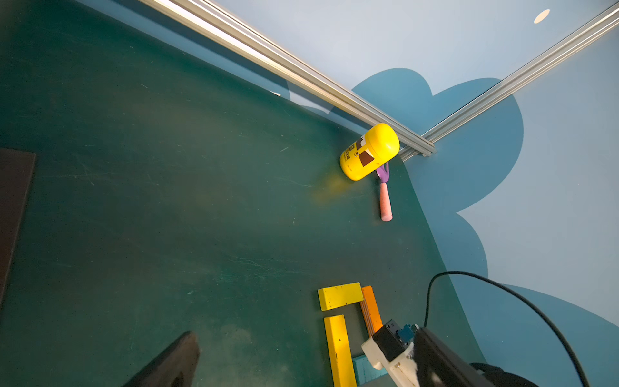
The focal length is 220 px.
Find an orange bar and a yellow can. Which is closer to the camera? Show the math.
Orange bar: pixel (368, 304), depth ≈ 36.0 cm
Yellow can: pixel (375, 148), depth ≈ 41.7 cm
Comparison: 36.0 < 41.7
Closer to the camera: orange bar
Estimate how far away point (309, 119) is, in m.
0.469
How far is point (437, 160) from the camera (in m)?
0.691
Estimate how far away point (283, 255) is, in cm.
30.5
